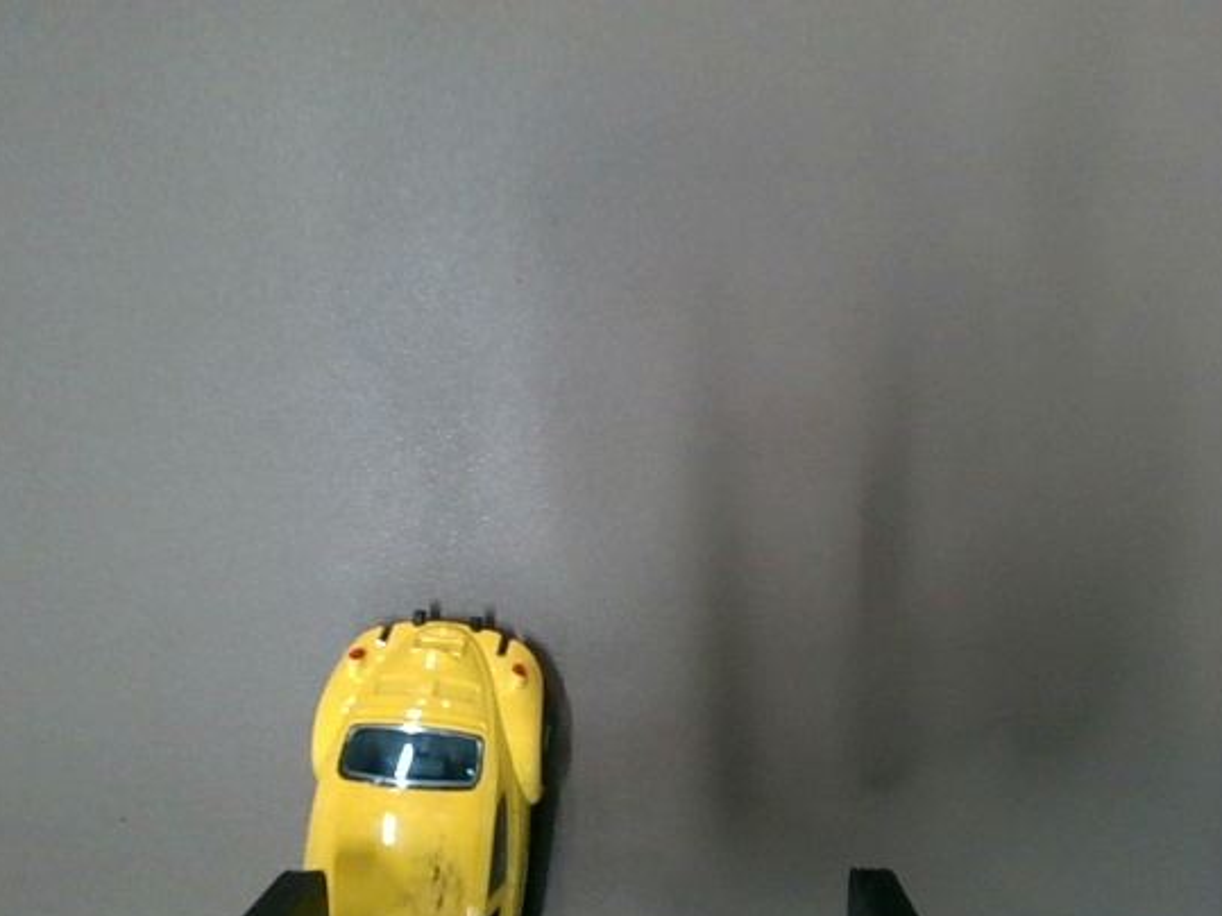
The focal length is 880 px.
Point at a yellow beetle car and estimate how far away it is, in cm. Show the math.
Pixel: (429, 713)
Edge pixels: (307, 846), (527, 858)
Span in pixels = √((527 - 307)² + (858 - 846)²) = 220 px
Real span ≈ 4.1 cm
Distance = focal length × real span / span in pixels = 880 × 4.1 / 220 = 16.4 cm
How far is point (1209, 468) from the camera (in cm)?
18.7
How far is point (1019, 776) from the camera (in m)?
0.193
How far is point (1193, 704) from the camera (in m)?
0.192
